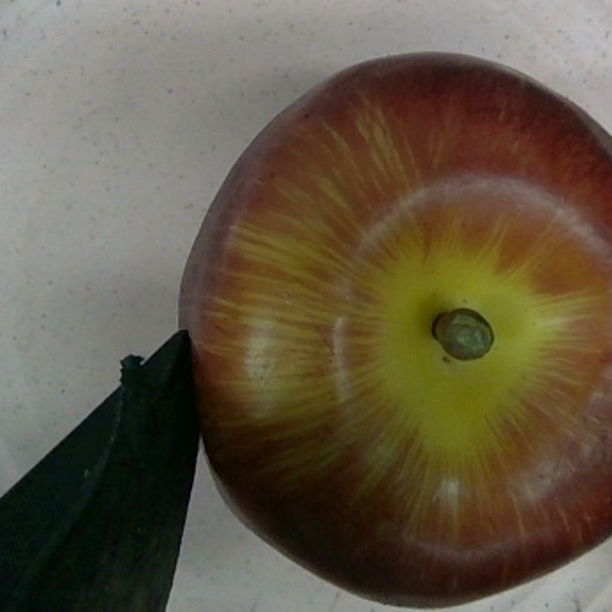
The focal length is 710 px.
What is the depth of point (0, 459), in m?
0.143
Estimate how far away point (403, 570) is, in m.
0.085
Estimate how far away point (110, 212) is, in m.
0.153
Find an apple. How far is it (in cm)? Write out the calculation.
Position in the image: (440, 313)
Edge pixels: (391, 56), (490, 594)
Apparent size = √((490 − 391)² + (594 − 56)²) = 547 px
Actual size ≈ 7.1 cm
Distance = focal length × actual size / apparent size = 710 × 7.1 / 547 = 9.2 cm
